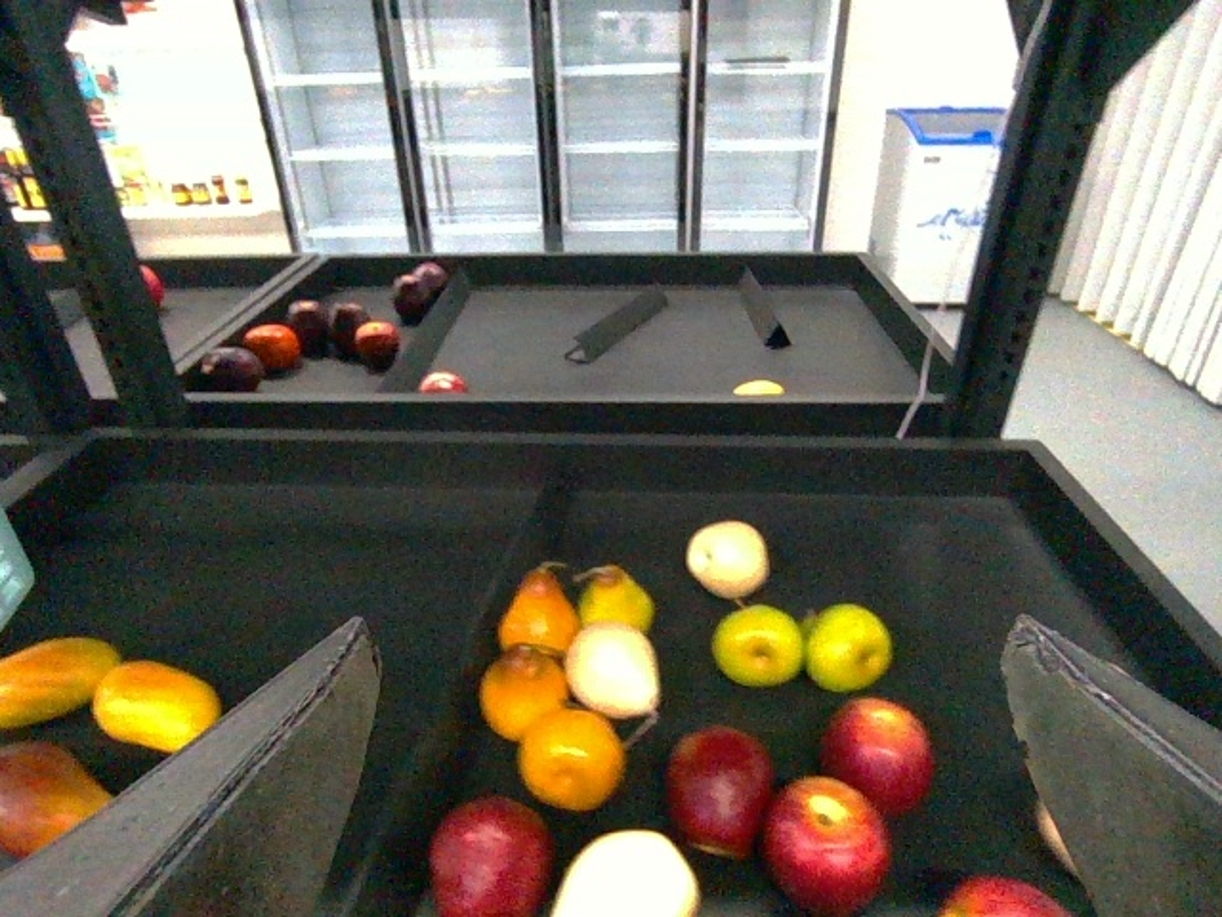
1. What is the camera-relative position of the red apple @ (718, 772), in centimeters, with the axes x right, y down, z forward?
(7.3, 20.9, 52.1)
